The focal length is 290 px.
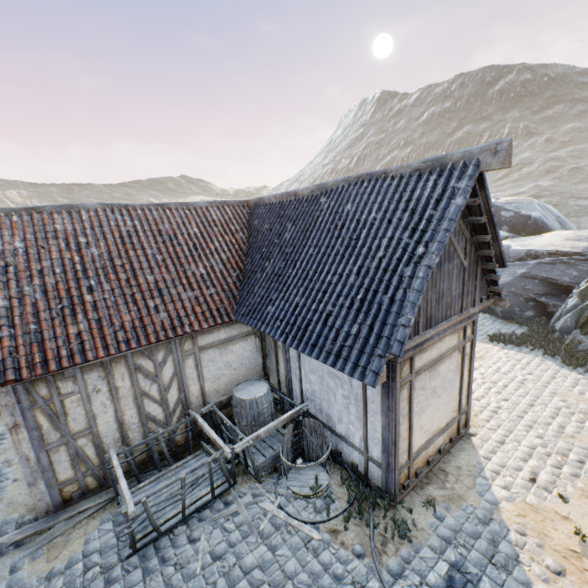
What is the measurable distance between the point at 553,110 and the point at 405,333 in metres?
97.1

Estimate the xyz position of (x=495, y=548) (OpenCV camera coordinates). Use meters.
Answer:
(3.18, 4.01, 4.64)

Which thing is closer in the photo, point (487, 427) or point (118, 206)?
point (487, 427)

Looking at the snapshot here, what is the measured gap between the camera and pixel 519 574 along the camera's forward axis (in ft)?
14.1

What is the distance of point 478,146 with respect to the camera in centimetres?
454

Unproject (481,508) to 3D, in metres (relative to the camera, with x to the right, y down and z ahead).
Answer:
(3.36, 3.84, 5.26)

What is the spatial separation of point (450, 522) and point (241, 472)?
409cm

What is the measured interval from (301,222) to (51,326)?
569 cm

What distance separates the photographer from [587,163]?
47.5m

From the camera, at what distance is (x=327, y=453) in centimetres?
564

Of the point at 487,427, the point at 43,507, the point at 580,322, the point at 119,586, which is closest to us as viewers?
the point at 119,586

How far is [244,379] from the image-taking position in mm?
7977

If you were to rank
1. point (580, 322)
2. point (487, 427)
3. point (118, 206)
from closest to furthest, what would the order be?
point (487, 427) < point (118, 206) < point (580, 322)

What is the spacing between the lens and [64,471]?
5.77 m

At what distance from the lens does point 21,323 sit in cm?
555

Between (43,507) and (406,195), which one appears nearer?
(406,195)

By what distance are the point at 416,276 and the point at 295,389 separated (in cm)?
448

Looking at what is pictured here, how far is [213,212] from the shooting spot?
9.42m

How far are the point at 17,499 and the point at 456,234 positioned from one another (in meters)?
10.4

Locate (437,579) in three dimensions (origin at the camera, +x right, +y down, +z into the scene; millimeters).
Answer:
(2107, 4181, 4309)

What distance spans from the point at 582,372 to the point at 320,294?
31.0 ft

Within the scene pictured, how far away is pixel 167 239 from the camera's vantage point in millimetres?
8078

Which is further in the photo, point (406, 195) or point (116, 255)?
point (116, 255)
